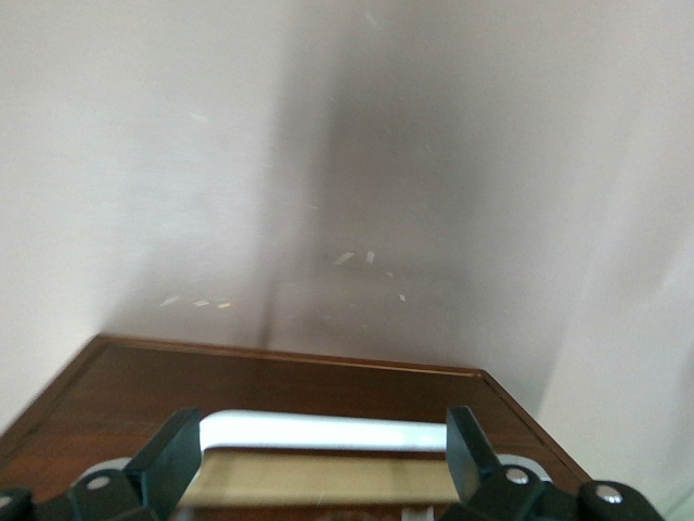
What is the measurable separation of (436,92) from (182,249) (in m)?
0.232

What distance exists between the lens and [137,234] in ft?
1.026

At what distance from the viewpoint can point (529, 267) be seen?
0.387 m

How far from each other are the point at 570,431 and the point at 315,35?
46.0 cm

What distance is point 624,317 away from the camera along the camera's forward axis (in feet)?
1.393

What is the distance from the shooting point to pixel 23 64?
272mm

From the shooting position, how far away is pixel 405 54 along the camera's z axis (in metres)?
0.317

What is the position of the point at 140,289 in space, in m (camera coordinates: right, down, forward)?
(-0.163, 0.019, 0.324)

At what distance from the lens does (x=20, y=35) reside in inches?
10.55

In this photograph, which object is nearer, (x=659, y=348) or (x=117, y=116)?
(x=117, y=116)

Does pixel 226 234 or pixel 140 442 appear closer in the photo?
pixel 140 442

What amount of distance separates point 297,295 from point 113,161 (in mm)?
168

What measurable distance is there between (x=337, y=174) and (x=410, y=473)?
21.6 cm

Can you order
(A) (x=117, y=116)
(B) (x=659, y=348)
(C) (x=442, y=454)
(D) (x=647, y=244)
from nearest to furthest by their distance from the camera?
1. (C) (x=442, y=454)
2. (A) (x=117, y=116)
3. (D) (x=647, y=244)
4. (B) (x=659, y=348)

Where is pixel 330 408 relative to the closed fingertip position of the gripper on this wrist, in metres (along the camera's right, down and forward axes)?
(-0.004, 0.038, 0.129)

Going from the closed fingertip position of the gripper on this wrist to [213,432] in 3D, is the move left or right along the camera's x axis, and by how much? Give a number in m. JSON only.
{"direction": "left", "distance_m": 0.061}

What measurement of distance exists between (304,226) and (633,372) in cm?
38.8

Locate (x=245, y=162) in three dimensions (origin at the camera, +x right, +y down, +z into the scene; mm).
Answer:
(-79, -77, 315)

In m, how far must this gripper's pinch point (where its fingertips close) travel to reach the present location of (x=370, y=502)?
0.077

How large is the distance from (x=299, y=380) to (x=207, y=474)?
0.400 feet

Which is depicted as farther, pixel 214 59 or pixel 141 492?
pixel 214 59

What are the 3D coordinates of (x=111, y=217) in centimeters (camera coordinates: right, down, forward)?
(-17.6, -3.5, 30.6)

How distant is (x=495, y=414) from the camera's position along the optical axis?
0.329 metres

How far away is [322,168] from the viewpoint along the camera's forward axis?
1.074 feet

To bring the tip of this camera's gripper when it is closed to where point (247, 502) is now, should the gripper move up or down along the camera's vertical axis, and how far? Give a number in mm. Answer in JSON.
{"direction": "down", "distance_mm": 49}

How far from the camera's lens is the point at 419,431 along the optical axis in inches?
9.72

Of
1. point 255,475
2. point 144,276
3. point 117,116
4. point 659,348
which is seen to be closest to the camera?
point 255,475
